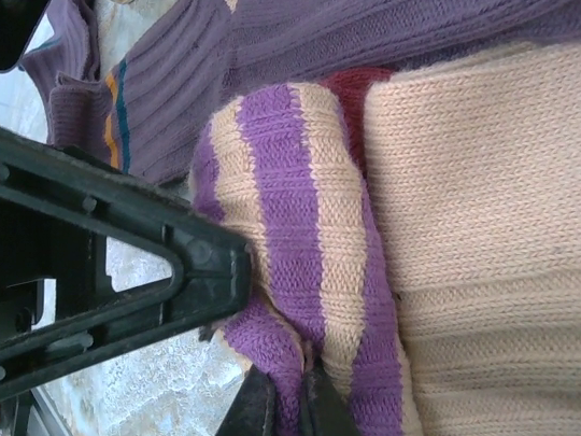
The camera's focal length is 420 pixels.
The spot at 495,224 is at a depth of 87 mm.
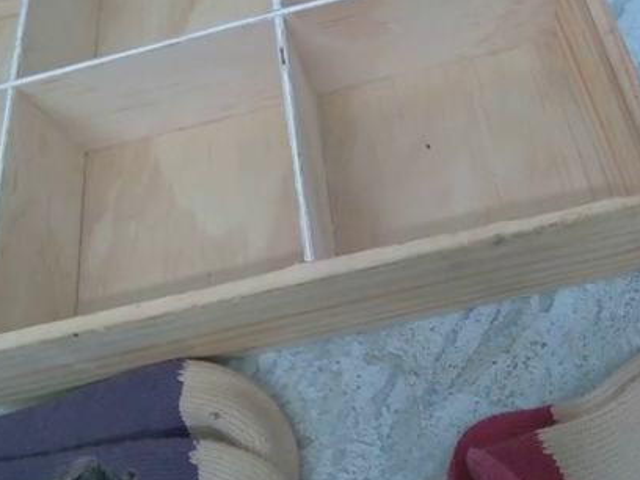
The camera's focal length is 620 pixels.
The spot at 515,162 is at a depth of 234 mm.
